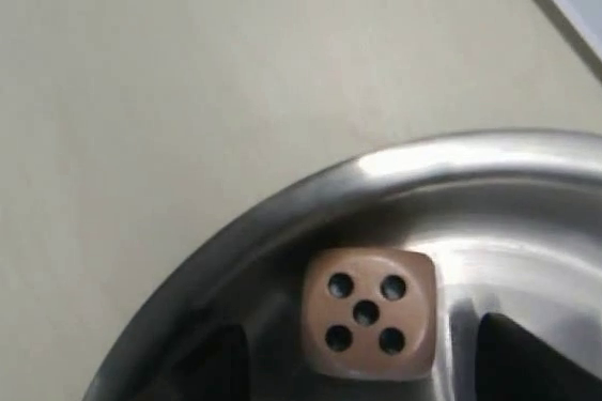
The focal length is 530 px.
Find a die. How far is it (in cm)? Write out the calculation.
Position in the image: (369, 298)
Endpoints: (302, 314), (435, 314)
Apparent size = 435 − 302 = 133 px
Real size ≈ 3.0 cm
Distance = focal length × real size ÷ apparent size = 530 × 3.0 ÷ 133 = 12.0 cm
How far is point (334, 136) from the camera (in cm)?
14.8
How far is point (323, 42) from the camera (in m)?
0.150
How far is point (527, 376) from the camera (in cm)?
8.9
